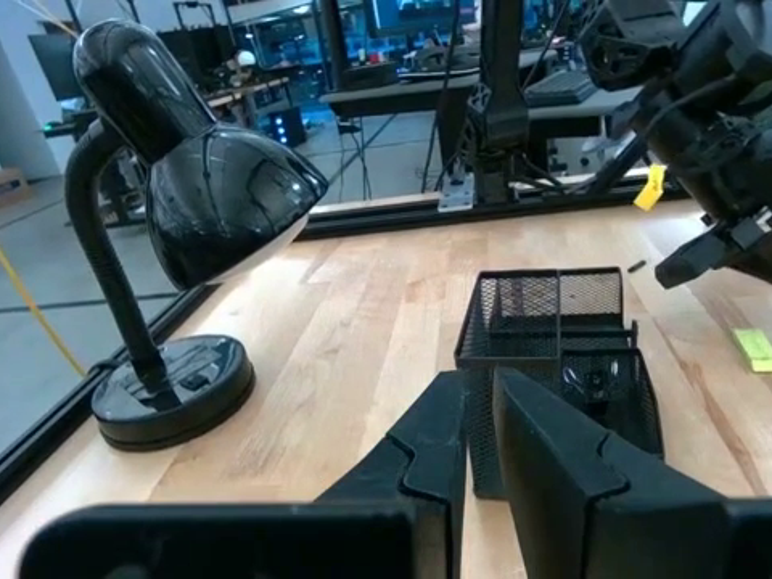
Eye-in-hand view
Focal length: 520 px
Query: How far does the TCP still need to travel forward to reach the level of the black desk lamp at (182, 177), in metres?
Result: 0.238 m.
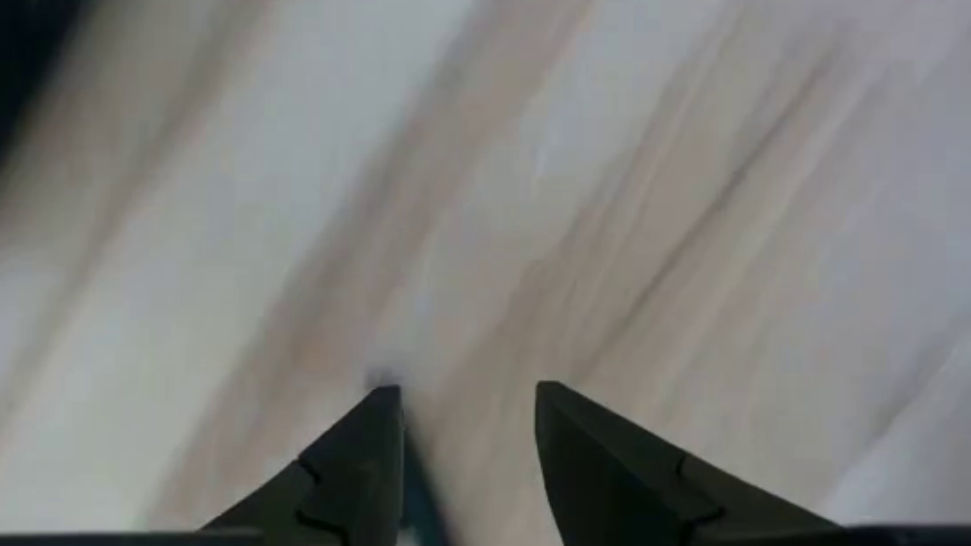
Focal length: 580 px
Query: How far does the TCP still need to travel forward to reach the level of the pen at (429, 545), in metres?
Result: 0.022 m.
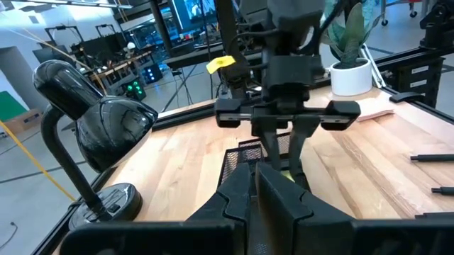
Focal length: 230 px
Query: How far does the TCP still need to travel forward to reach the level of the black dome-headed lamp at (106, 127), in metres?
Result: 0.212 m.
